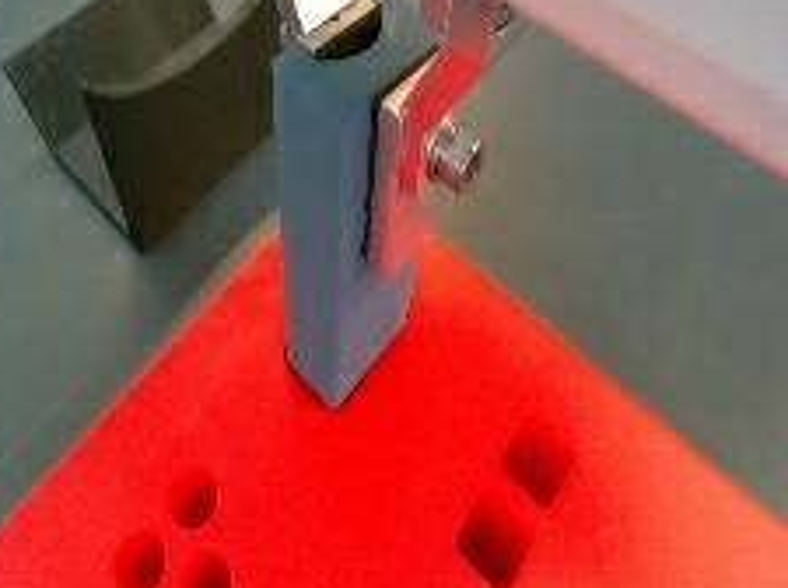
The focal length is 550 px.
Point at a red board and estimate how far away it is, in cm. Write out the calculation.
Location: (527, 568)
Edges: (26, 505), (754, 505)
Size in pixels = 754 - 26 = 728 px
Physical size ≈ 21.8 cm
Distance from the camera = focal length × physical size / size in pixels = 550 × 21.8 / 728 = 16.5 cm
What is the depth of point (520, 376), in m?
0.181
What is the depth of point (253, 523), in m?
0.162
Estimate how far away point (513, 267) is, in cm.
26.2
